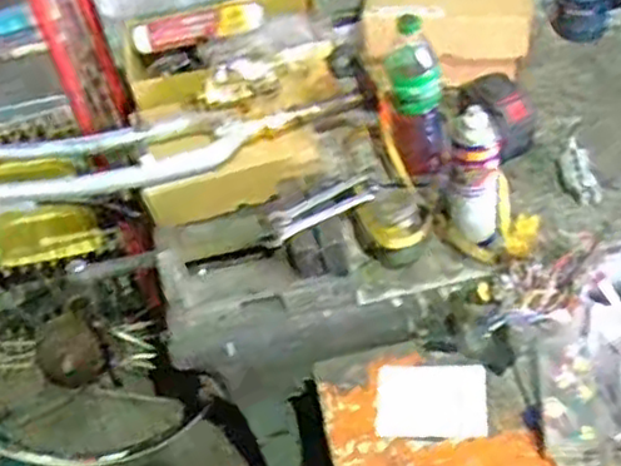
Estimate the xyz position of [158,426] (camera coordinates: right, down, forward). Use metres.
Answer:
(-0.286, 0.366, 1.558)

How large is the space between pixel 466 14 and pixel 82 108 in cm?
58.0

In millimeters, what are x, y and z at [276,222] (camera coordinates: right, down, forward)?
(-43, -13, 1053)

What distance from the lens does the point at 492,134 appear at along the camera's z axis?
3.146 ft

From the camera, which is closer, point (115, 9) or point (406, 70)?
point (406, 70)

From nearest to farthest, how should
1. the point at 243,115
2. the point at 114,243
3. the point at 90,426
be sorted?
the point at 243,115, the point at 114,243, the point at 90,426

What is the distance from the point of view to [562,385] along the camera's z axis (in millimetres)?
980

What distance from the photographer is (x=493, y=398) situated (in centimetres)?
101.1

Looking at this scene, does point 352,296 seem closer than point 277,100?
Yes

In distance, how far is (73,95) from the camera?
1160 mm

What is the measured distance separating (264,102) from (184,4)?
23.1 cm

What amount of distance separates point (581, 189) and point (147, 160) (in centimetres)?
58.4

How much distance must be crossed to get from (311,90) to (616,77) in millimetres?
464

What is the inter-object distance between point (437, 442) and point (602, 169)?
1.561ft

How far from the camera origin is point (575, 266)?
98.6 cm

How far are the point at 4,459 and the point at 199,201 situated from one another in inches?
25.30

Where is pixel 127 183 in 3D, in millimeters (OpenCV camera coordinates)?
(-245, -65, 1128)

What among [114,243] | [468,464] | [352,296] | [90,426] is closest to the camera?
[468,464]

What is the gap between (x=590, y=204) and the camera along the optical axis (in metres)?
1.105

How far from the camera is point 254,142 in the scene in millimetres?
1152

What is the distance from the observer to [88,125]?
118.0 centimetres

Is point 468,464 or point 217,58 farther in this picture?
point 217,58

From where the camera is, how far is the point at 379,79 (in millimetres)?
1117
